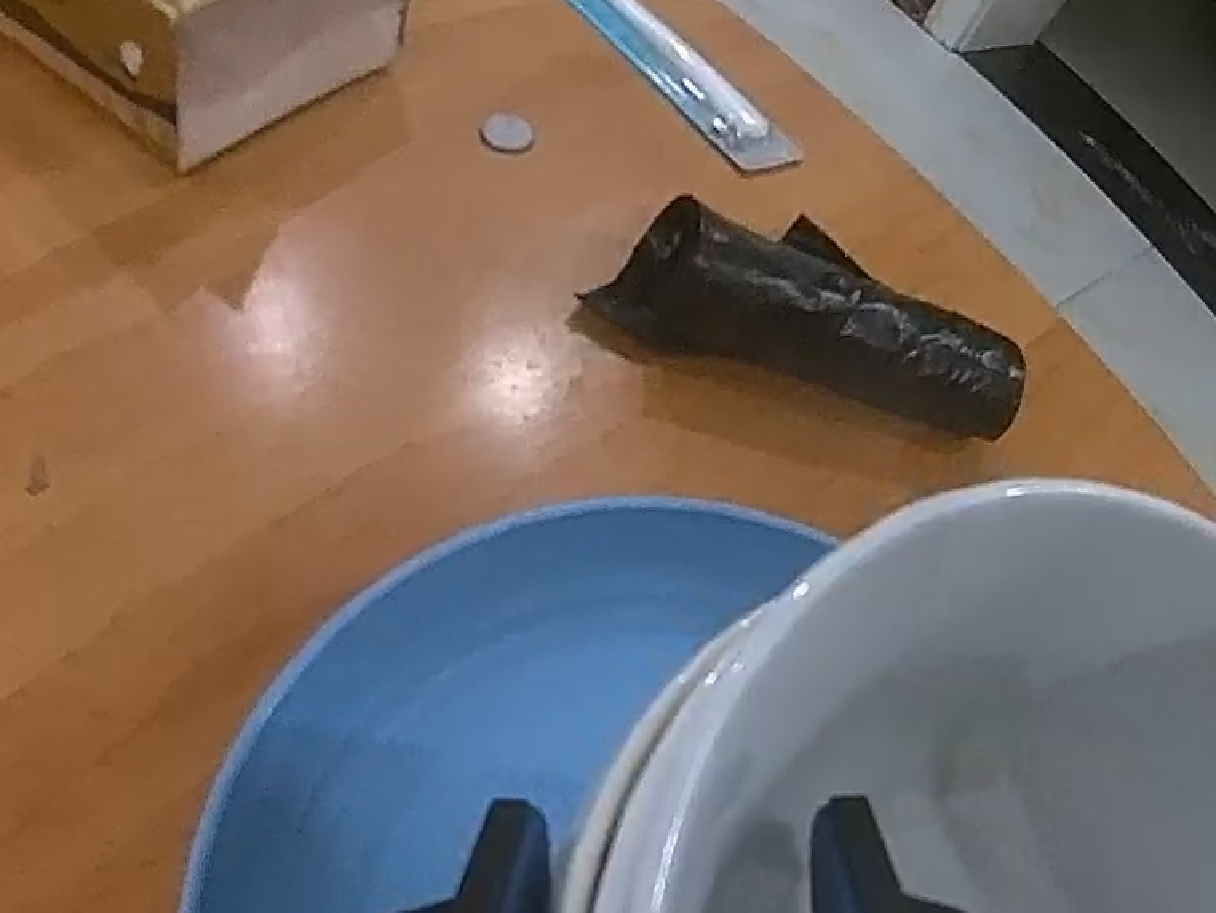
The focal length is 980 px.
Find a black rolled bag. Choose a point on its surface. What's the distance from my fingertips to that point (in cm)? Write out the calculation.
Where the fingertips would meet: at (682, 826), depth ≈ 13.1 cm
Black rolled bag: at (818, 323), depth ≈ 27.8 cm
Ahead = object depth - fingertip depth = 27.8 - 13.1 = 14.7 cm
Right of the fingertips ≈ 4.0 cm
Down from the fingertips ≈ -10.7 cm
Distance = √(ahead² + right² + down²) = √(14.7² + 4.0² + (-10.7)²) = 18.6 cm
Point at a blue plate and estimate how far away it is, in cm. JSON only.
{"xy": [435, 707], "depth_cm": 19.9}
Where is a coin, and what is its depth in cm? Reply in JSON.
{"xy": [507, 131], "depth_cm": 31.6}
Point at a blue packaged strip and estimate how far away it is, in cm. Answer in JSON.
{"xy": [627, 19], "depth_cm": 36.6}
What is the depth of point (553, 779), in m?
0.212
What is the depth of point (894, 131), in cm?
126.3
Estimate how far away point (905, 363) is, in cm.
28.7
